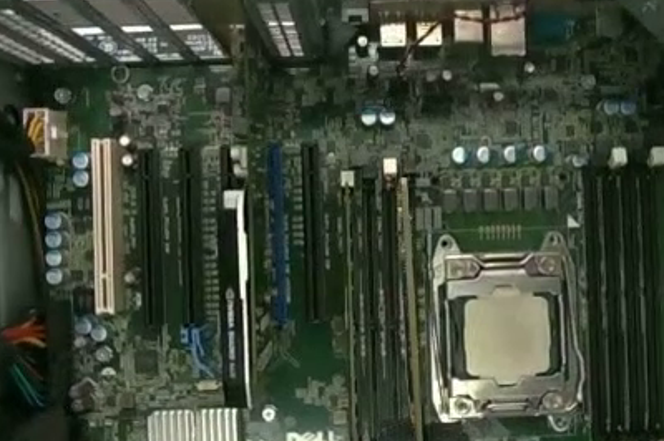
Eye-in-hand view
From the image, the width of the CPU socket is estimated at 74 mm.
